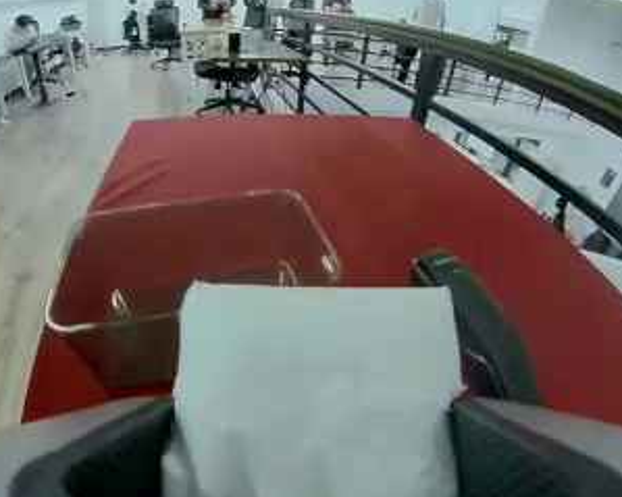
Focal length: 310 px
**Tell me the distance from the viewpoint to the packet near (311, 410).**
Its depth is about 7.8 cm.

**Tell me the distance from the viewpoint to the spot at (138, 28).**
Its depth is about 536.2 cm.

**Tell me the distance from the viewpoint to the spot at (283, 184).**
Its depth is about 53.4 cm.

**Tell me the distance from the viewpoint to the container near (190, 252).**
Its depth is about 31.8 cm.

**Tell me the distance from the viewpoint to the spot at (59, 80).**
Its depth is about 386.1 cm.

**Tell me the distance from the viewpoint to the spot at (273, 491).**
Its depth is about 6.7 cm.

